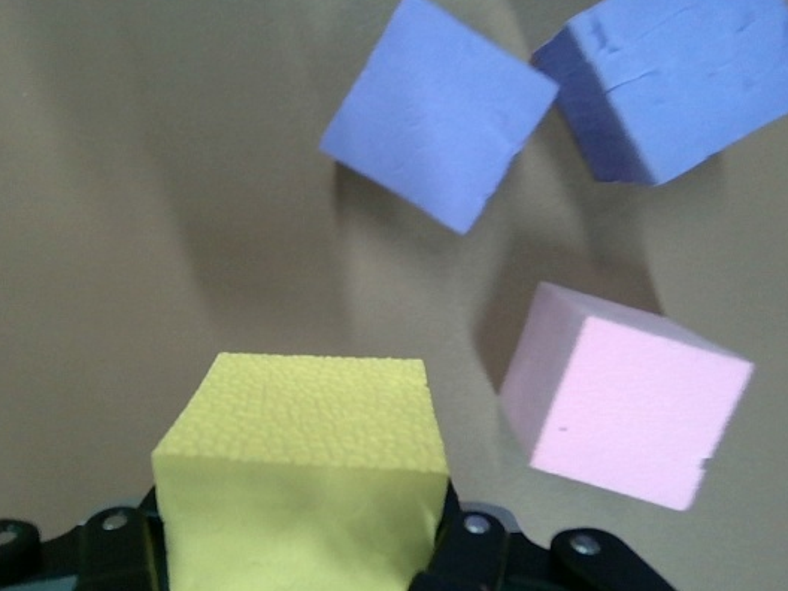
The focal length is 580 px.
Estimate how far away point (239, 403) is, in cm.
13.6
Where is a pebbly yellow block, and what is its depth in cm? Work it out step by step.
Position in the image: (302, 476)
Edge pixels: (157, 488), (445, 488)
Apparent size = 445 - 157 = 288 px
True size ≈ 5.7 cm
Depth = focal length × true size / apparent size = 580 × 5.7 / 288 = 11.5 cm
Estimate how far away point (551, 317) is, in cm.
23.2
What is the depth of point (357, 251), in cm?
26.3
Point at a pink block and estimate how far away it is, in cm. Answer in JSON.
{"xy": [617, 399], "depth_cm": 20.2}
